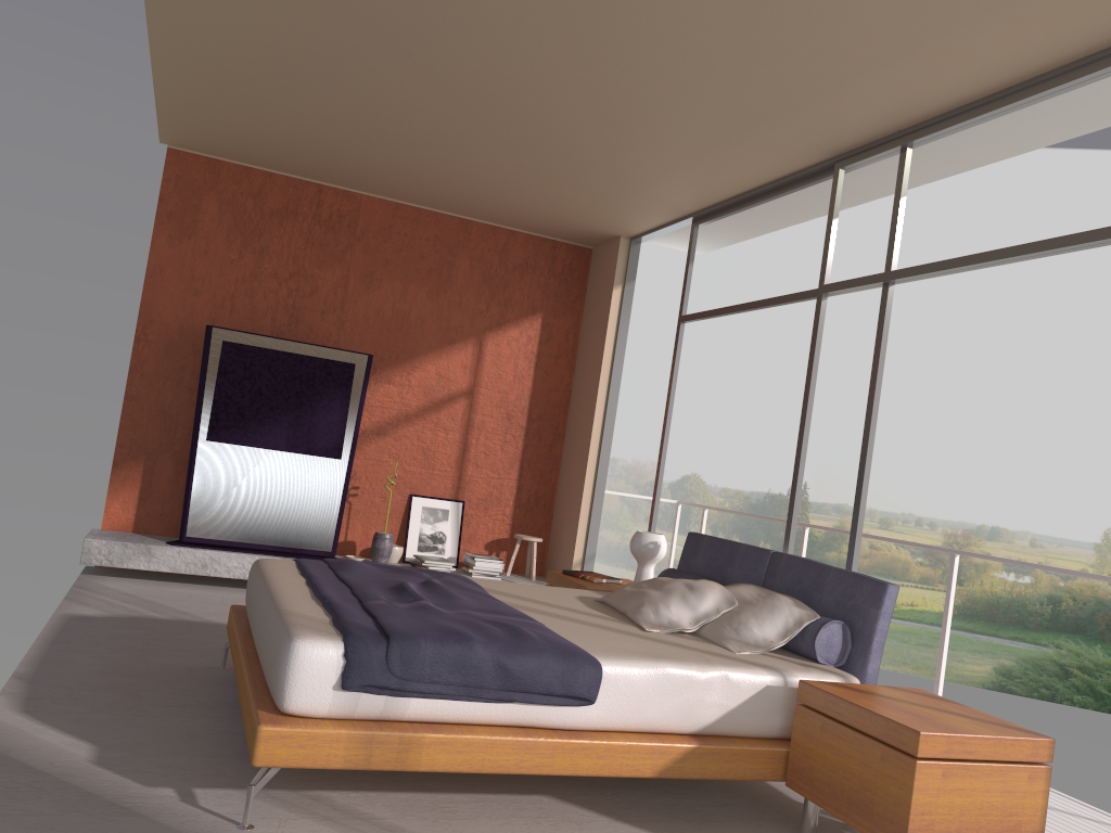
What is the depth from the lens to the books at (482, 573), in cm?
766.6
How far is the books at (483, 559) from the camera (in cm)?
767.2
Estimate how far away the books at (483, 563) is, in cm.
766.5
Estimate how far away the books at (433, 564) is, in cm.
755.4
